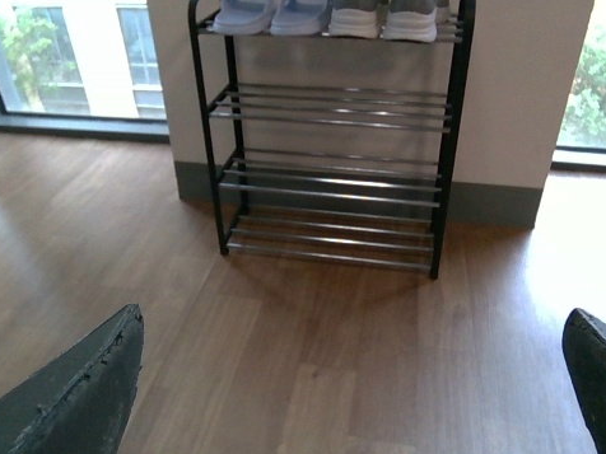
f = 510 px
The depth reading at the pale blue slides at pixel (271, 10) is 0.925 metres.
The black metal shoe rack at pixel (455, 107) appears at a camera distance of 0.943 metres.
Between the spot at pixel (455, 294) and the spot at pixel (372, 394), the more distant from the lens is the spot at pixel (455, 294).
